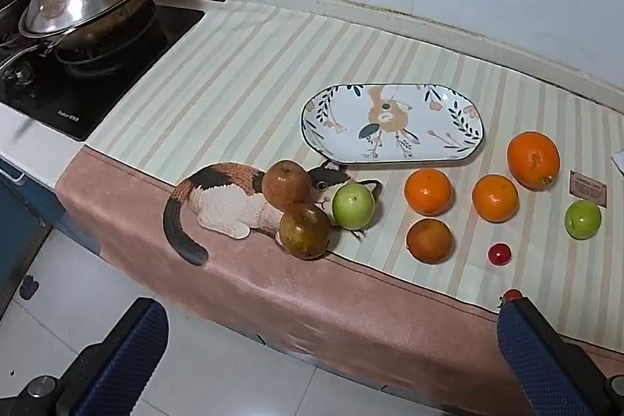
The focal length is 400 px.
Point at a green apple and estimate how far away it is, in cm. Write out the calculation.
Pixel: (355, 203)
Opposite edges: (353, 182), (353, 230)
Span in the image = 230 − 182 = 48 px
Real span ≈ 5.9 cm
Depth = focal length × real span / span in the image = 400 × 5.9 / 48 = 49.2 cm
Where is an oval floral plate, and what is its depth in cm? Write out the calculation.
Pixel: (355, 123)
Opposite edges: (301, 125), (481, 121)
Span in the image = √((481 − 301)² + (125 − 121)²) = 180 px
Real span ≈ 28.0 cm
Depth = focal length × real span / span in the image = 400 × 28.0 / 180 = 62.2 cm
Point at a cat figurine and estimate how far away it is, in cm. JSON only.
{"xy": [223, 194], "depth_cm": 55.2}
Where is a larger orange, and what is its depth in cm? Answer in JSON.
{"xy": [533, 159], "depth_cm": 51.1}
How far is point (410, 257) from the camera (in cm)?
50.0
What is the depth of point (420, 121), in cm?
61.8
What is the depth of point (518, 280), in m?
0.475
